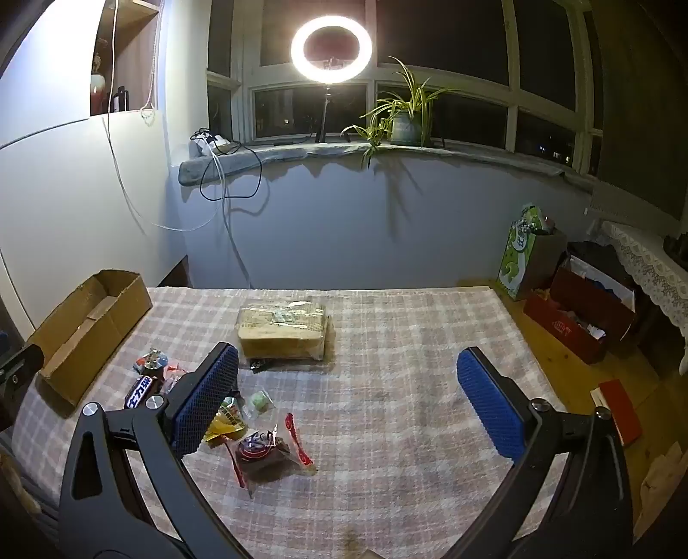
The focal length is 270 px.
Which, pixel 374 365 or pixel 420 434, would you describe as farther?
pixel 374 365

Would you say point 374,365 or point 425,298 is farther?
point 425,298

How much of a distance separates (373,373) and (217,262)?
2.477 feet

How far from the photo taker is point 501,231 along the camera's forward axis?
0.786 metres

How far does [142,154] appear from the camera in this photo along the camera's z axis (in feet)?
1.745

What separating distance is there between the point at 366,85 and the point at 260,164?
3.005 feet

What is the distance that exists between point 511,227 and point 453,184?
27.6 centimetres

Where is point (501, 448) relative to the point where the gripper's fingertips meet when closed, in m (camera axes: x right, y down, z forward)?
(0.049, 0.020, -0.070)

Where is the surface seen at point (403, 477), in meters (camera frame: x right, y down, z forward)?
(0.051, 0.180, 0.176)

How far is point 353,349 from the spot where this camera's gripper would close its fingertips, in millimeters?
201

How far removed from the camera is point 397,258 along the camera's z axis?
84.0cm

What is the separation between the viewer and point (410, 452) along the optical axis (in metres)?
0.197

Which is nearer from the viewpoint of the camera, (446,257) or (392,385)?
(392,385)

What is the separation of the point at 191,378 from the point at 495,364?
12.86 inches

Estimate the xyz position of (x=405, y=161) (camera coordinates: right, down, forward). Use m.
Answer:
(0.172, -0.313, 0.690)

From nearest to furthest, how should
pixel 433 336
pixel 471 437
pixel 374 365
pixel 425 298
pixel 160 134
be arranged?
pixel 471 437 < pixel 374 365 < pixel 433 336 < pixel 425 298 < pixel 160 134

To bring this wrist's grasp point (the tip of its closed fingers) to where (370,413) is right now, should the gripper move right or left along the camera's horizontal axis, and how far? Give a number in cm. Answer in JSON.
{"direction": "right", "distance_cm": 2.5}

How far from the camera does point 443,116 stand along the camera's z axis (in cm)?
127.4

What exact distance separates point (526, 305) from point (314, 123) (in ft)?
4.401

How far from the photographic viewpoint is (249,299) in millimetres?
408

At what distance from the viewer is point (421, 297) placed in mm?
407

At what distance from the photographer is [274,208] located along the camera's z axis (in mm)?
759

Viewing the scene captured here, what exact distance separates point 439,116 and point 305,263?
3.893ft

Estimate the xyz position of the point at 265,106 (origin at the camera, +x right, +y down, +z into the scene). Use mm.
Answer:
(-448, -933, 1236)

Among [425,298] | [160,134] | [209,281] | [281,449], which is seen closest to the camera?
[281,449]

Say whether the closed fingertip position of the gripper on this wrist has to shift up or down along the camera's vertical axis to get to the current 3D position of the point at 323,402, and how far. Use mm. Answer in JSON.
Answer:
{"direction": "down", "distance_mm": 101}

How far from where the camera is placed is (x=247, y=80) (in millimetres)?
1110
